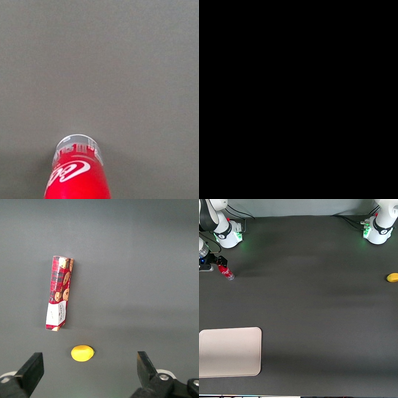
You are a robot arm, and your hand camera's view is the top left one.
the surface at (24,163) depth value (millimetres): 311
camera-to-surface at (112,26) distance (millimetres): 298
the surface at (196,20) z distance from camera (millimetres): 305
